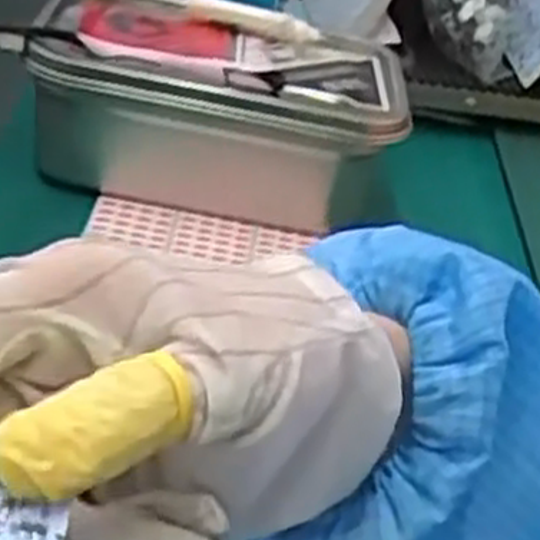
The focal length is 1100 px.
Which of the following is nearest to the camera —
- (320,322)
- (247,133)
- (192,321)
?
(192,321)

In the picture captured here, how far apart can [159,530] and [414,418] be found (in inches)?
3.24

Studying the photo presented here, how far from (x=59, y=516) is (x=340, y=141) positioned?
481 mm

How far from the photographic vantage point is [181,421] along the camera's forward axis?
22.0 centimetres

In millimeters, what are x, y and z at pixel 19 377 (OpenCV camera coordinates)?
(-55, 23, 240)

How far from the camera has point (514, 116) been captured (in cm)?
87.6

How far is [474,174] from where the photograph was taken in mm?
845

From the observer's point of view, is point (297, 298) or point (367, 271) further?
point (367, 271)

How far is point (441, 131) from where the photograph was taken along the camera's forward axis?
0.86 metres

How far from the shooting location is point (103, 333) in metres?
0.24

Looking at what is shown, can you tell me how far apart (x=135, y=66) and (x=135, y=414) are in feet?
1.54

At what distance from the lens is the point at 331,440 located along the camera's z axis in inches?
10.54

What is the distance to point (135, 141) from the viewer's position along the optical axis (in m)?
0.67

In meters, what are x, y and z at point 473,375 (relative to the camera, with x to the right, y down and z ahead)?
(0.052, 0.027, 0.286)

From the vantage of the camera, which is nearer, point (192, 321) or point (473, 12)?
point (192, 321)

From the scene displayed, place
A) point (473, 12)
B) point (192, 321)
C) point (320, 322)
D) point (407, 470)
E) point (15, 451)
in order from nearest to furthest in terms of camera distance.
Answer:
point (15, 451) < point (192, 321) < point (320, 322) < point (407, 470) < point (473, 12)

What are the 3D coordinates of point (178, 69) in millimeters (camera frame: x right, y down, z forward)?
(-55, -120, 659)

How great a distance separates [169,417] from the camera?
0.22 m

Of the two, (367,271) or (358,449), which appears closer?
(358,449)

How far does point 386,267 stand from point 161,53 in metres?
0.39

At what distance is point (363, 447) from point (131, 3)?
53.4cm

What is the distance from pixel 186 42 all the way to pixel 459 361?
498mm

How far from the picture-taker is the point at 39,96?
660 millimetres
